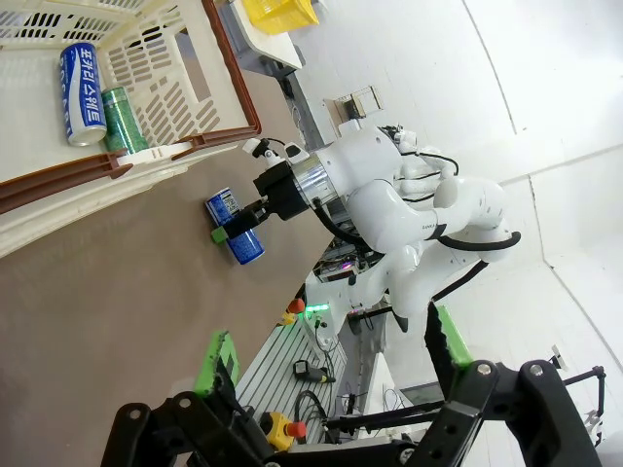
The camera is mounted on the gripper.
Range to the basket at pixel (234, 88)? 38.7 centimetres
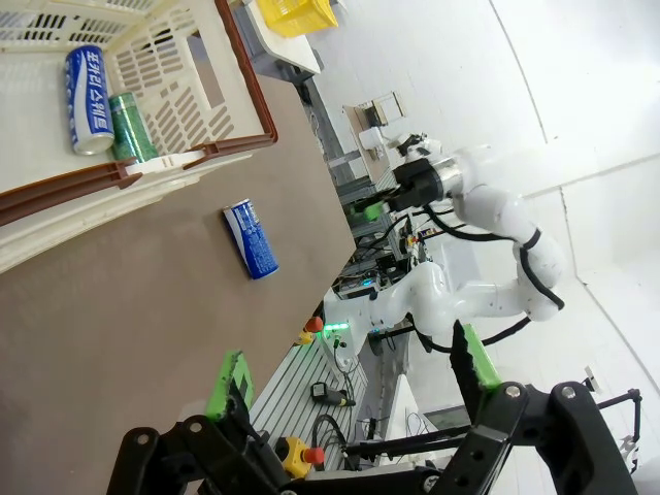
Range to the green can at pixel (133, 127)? 39.9 centimetres
